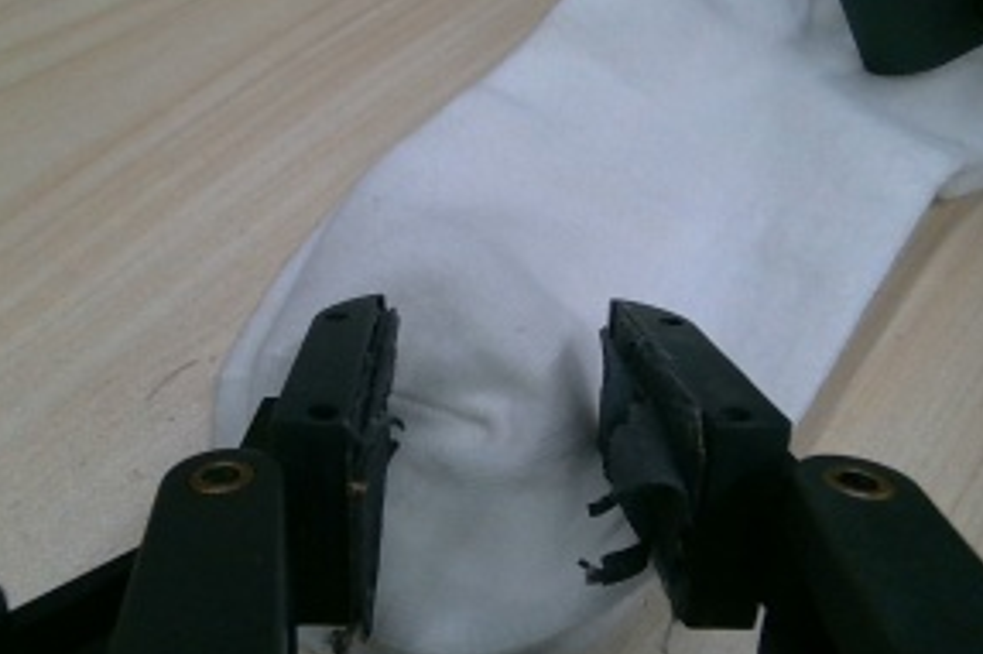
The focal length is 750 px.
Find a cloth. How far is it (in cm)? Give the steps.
Position in the image: (666, 207)
Opposite edges: (453, 102), (798, 420)
Apparent size = sqrt((798 - 453)^2 + (420 - 102)^2) = 469 px
Actual size ≈ 7.5 cm
Distance = focal length * actual size / apparent size = 750 * 7.5 / 469 = 12.0 cm
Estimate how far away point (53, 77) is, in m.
0.144
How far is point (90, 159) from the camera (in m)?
0.135
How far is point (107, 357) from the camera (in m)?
0.115
